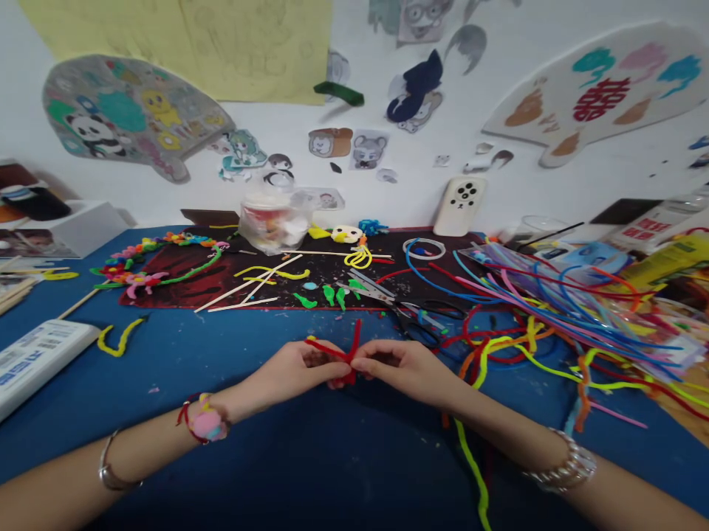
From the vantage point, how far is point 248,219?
40.2cm

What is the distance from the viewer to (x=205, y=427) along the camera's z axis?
0.166m

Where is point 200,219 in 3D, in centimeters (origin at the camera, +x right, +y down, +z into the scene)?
(-38.1, -15.3, 53.4)

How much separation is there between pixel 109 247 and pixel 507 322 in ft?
2.651

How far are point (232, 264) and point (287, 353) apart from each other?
0.894ft

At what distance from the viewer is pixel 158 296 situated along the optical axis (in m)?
0.335

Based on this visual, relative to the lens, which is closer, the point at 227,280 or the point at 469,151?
the point at 227,280

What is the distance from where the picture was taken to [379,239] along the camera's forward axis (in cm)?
57.5

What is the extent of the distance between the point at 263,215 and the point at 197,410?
0.365 m

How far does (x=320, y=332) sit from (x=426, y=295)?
0.201 meters

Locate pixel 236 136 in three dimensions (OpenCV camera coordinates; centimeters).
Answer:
(-22.1, -32.0, 41.9)

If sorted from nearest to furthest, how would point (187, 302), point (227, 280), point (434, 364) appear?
point (434, 364)
point (187, 302)
point (227, 280)

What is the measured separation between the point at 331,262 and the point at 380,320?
178 millimetres

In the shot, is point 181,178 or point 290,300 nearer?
point 290,300

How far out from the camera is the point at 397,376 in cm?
22.8

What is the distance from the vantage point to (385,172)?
1.706 ft

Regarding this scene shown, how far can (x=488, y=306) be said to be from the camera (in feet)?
1.392

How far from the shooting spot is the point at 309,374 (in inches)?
8.54

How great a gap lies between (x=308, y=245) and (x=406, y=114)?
13.87 inches

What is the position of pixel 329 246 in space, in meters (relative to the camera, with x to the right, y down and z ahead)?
(-0.057, -0.054, 0.515)

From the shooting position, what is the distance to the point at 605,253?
22.00 inches

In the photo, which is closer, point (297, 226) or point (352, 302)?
point (352, 302)

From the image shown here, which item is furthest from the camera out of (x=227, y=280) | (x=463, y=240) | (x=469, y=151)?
(x=463, y=240)
